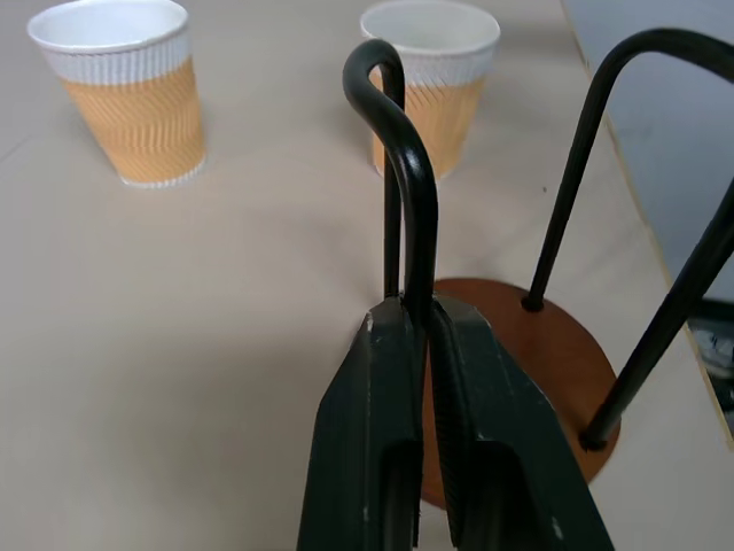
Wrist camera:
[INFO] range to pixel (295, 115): 32.4 cm
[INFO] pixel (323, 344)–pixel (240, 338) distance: 3.8 cm
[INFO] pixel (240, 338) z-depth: 20.2 cm
